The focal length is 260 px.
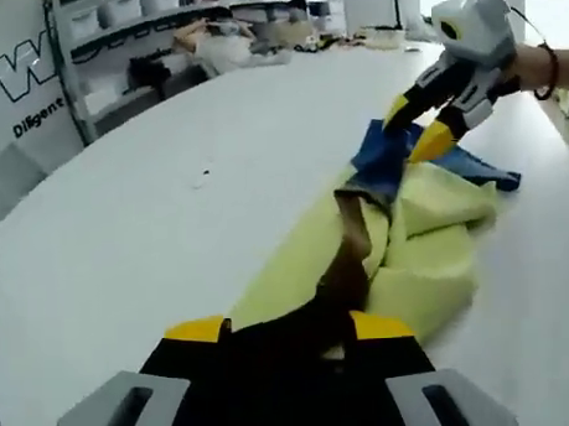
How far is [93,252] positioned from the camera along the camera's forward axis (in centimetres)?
27.1

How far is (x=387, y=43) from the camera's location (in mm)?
1163

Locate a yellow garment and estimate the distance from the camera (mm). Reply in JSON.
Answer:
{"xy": [432, 255], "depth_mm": 169}

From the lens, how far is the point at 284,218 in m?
0.266

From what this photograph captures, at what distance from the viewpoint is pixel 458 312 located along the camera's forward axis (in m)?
0.155

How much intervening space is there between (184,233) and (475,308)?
287 mm

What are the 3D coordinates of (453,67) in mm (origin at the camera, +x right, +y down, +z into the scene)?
(179, -152, 205)

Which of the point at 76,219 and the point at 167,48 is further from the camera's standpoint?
the point at 167,48

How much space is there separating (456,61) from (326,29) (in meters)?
4.393

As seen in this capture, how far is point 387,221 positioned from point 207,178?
0.810 ft

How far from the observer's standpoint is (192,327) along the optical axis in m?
0.092

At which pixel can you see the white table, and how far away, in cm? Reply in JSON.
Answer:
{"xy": [134, 237], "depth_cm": 28.2}

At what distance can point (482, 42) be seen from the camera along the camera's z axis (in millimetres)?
143

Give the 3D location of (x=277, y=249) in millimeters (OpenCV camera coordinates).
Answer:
(-7, 32, 233)

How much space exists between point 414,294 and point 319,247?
0.270ft

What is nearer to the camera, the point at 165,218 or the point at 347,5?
the point at 165,218

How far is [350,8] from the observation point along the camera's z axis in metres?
3.670

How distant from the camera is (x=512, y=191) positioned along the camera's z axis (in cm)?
23.0

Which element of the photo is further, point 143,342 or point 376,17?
point 376,17

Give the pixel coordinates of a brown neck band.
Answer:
(356, 234)
